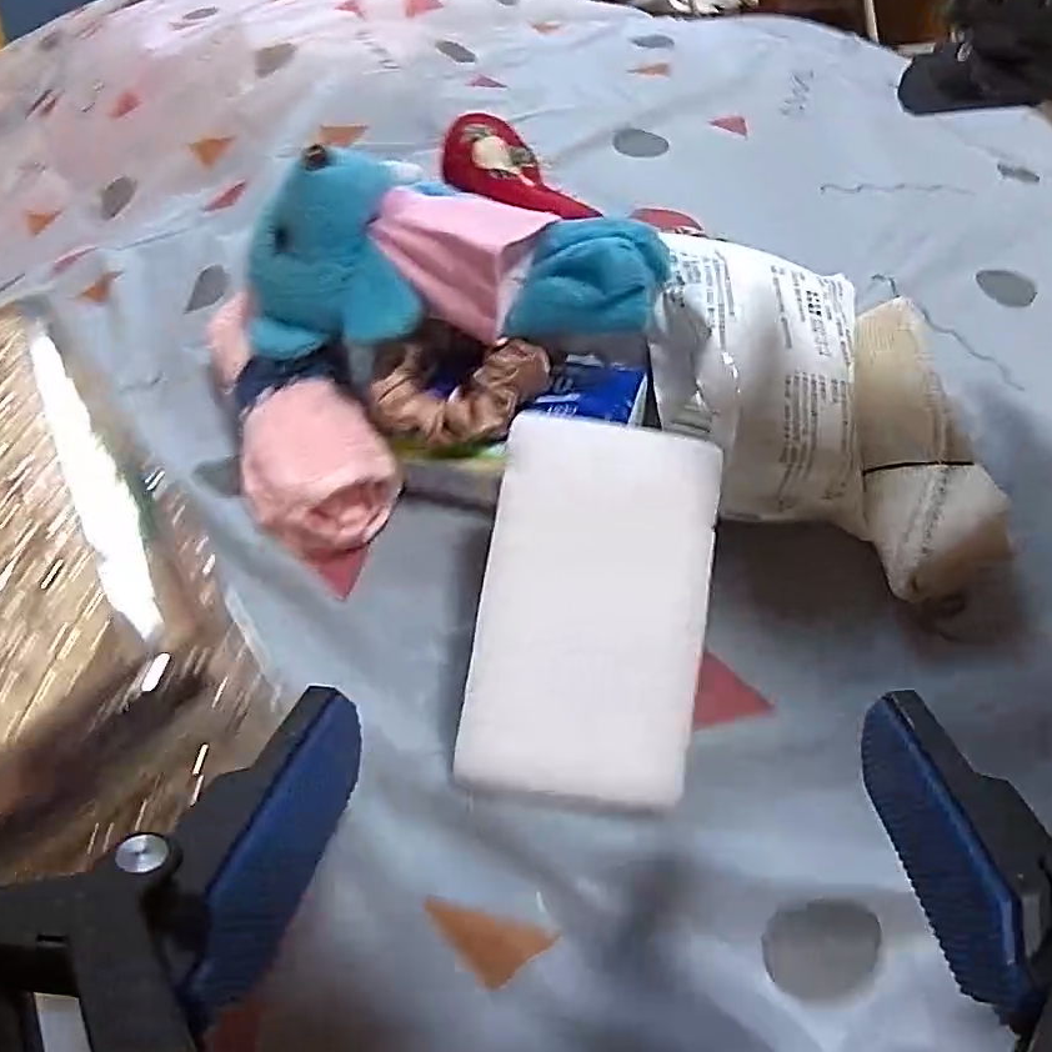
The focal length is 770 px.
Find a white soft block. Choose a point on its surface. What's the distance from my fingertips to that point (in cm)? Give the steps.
Where the fingertips would meet: at (606, 685), depth: about 13.1 cm
White soft block: at (597, 580), depth: about 19.7 cm
Forward = object depth - fingertip depth = 19.7 - 13.1 = 6.6 cm
Right of the fingertips: about -0.2 cm
Down from the fingertips: about -1.0 cm
Straight-line distance = sqrt(forward^2 + right^2 + down^2) = sqrt(6.6^2 + (-0.2)^2 + (-1.0)^2) = 6.7 cm
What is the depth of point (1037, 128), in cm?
45.5
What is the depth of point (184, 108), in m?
0.41
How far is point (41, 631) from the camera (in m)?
0.12
